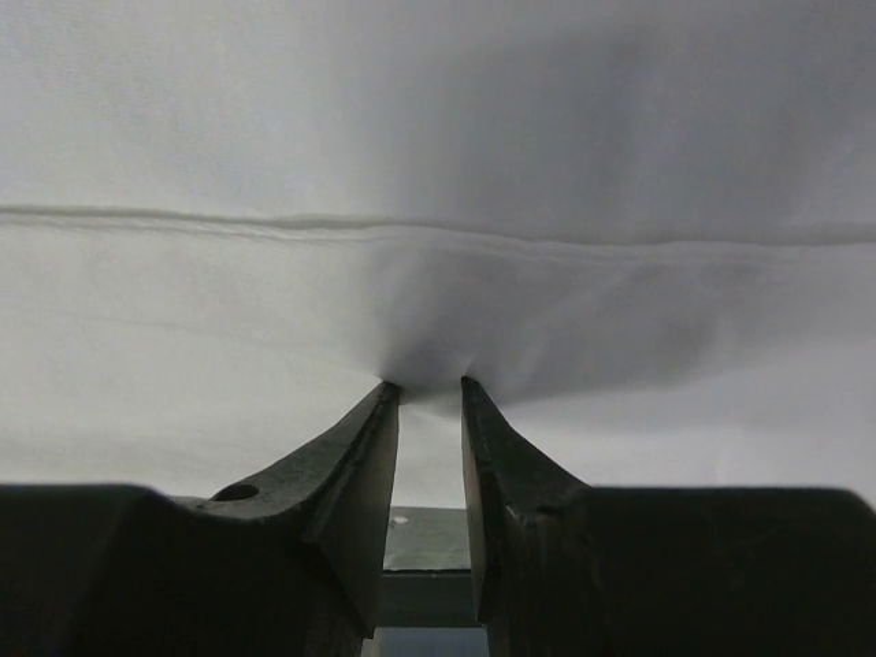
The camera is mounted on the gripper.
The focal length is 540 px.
[request] gripper to the white cloth located at (600, 205): go left or go right? Tell me briefly.
[reply] The white cloth located at (600, 205)? right.
[request] Depth of the white cloth located at (600, 205) from the viewer, in centimeters? Tell me briefly.
[reply] Depth: 10.0 cm.
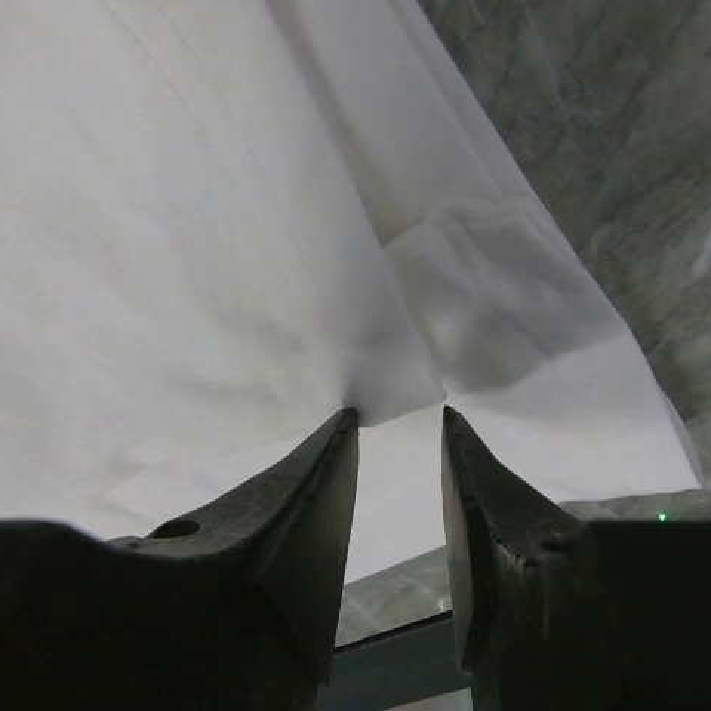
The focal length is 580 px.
[request] gripper to the white cloth located at (175, 184): go left or go right? Tell me briefly.
[reply] The white cloth located at (175, 184)? left.
[request] Depth of the white cloth located at (175, 184) from the viewer, in centimeters? Tell me briefly.
[reply] Depth: 11.0 cm.
